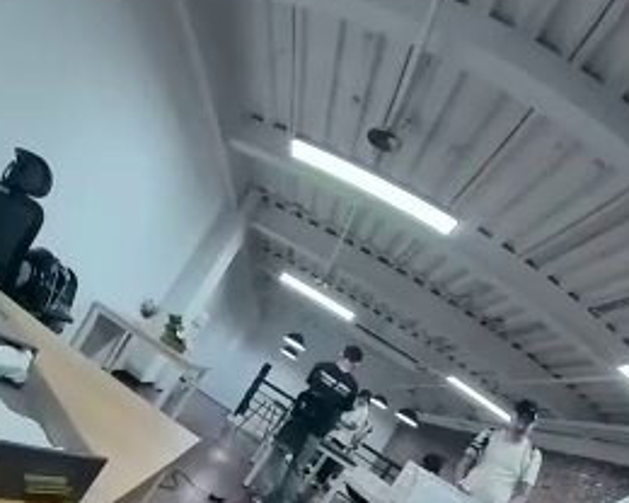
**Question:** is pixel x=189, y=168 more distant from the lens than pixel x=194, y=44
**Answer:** Yes.

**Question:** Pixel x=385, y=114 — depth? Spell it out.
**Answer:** Two hundred eighty-nine centimetres.

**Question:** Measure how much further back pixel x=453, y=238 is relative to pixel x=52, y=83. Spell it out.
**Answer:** One hundred eighty-five centimetres.

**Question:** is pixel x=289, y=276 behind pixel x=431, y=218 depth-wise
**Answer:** Yes.

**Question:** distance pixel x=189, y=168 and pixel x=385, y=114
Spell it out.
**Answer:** One hundred seventy-three centimetres.

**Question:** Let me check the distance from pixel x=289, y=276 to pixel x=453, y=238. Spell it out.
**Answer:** Two hundred thirty-six centimetres.

